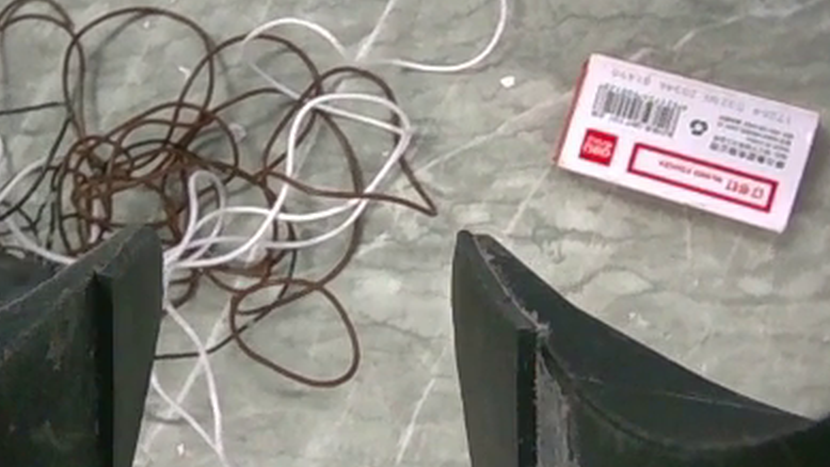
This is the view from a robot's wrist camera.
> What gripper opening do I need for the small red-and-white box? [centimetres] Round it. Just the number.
4
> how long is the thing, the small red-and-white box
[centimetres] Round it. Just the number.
7
